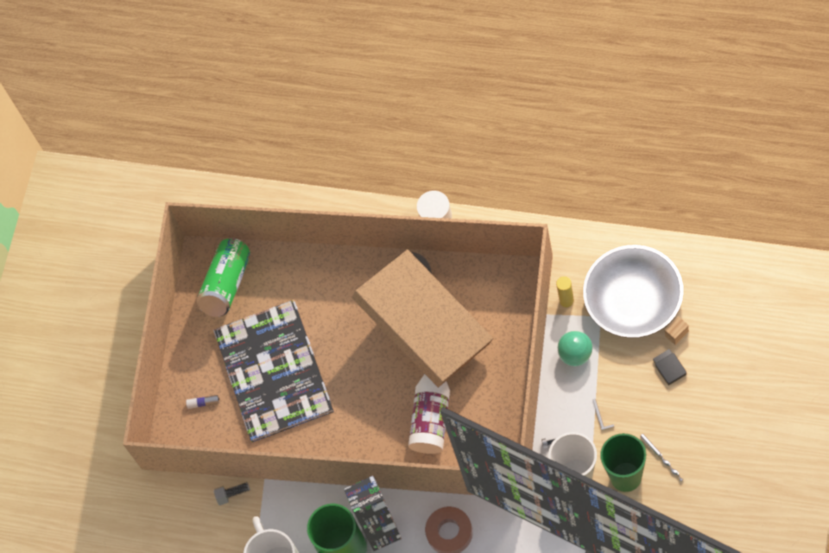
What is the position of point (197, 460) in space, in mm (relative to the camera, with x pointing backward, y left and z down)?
(-3395, 328, 278)

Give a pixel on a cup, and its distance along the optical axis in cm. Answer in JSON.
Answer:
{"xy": [574, 453], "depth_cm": 336.5}

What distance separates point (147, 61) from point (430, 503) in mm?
1733

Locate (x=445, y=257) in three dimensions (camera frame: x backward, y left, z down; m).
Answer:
(-3.544, -0.048, -0.029)

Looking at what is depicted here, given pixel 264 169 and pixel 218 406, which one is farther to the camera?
pixel 264 169

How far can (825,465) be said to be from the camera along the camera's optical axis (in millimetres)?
3339

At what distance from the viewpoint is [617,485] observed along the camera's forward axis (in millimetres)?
3330

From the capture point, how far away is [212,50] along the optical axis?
15.746 feet

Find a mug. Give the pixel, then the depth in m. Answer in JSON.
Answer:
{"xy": [268, 541], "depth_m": 3.357}

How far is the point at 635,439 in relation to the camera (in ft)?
10.79

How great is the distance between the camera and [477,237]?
348.3 centimetres

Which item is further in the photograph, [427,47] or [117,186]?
[427,47]

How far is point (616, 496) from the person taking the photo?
2.87 meters

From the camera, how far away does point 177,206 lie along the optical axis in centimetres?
351.3

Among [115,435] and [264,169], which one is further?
[264,169]

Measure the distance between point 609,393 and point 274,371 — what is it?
0.52 meters

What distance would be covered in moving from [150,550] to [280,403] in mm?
298

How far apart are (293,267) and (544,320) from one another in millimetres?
416

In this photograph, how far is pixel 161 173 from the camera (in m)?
3.67
